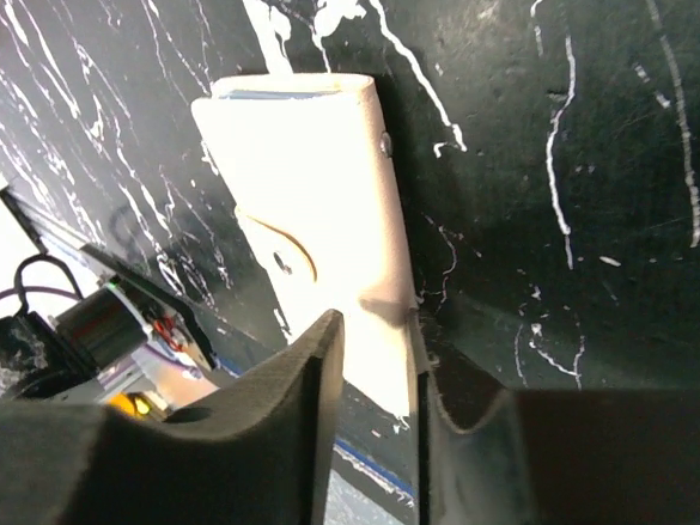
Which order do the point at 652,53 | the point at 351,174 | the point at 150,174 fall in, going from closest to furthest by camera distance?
the point at 652,53 → the point at 351,174 → the point at 150,174

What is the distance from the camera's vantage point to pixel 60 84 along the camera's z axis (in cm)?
30.3

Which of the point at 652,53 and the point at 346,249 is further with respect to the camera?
the point at 346,249

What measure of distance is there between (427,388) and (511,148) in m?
0.059

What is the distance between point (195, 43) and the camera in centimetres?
18.2

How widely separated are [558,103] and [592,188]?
0.065ft

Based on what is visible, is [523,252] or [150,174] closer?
[523,252]

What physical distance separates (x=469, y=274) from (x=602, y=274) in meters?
0.041

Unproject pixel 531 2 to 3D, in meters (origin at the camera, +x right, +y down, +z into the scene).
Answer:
(0.034, -0.049, 0.093)

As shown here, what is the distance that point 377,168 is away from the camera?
133 millimetres

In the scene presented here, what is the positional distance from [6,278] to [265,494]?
755 millimetres

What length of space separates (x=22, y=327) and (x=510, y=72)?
0.427 meters

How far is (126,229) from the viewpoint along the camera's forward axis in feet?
1.261

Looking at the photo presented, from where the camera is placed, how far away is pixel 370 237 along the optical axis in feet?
0.475

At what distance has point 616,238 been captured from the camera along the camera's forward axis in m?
0.109

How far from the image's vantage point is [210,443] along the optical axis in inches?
1.89

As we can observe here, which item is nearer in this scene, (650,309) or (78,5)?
(650,309)

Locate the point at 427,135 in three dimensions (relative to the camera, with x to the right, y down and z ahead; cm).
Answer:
(2.0, -3.2, 13.1)

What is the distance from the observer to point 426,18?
11.2cm

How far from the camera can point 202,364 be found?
1.479 feet

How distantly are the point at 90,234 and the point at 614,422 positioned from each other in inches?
20.09

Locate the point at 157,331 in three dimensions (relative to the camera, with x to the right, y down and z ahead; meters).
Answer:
(-0.166, 0.060, 0.469)

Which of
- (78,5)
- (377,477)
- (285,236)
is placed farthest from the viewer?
(377,477)
